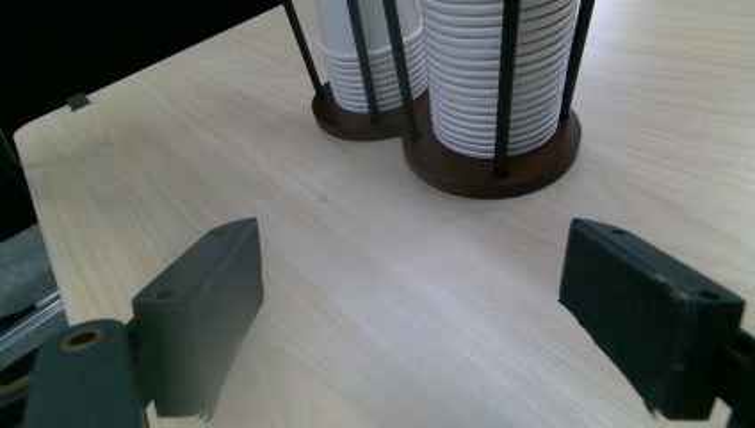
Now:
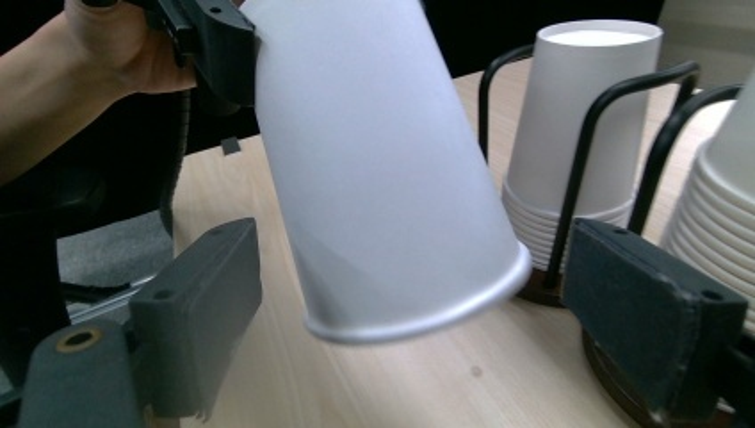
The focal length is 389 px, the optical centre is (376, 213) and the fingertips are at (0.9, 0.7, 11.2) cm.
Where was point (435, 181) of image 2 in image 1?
out of view
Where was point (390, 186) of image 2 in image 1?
out of view
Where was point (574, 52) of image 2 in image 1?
out of view
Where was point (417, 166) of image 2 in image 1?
out of view
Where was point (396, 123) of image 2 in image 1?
out of view
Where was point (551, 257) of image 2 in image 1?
[366, 99]
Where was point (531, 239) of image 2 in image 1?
[344, 85]
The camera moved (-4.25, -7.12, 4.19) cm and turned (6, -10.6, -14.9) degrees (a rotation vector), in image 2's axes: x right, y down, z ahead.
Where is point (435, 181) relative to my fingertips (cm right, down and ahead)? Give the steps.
In image 1: out of view, so can't triangulate
Depth by eye ≈ 10.7 cm
Right of the camera = (x - centre x) × depth / focal length = (435 - 376) × 10.7 / 389 = 1.6 cm
Down from the camera = (y - centre y) × depth / focal length = (181 - 213) × 10.7 / 389 = -0.9 cm
Offset = (right, down, depth) - fingertips = (1.6, -0.9, 10.7) - (0.9, 0.7, 11.2) = (0.7, -1.6, -0.5) cm
Is that point where the fingertips would close? maybe
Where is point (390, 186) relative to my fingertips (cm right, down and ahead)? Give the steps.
In image 1: out of view, so can't triangulate
Depth by eye ≈ 10.5 cm
Right of the camera = (x - centre x) × depth / focal length = (390 - 376) × 10.5 / 389 = 0.4 cm
Down from the camera = (y - centre y) × depth / focal length = (186 - 213) × 10.5 / 389 = -0.7 cm
Offset = (right, down, depth) - fingertips = (0.4, -0.7, 10.5) - (0.9, 0.7, 11.2) = (-0.5, -1.4, -0.7) cm
Is that point where the fingertips would close? maybe
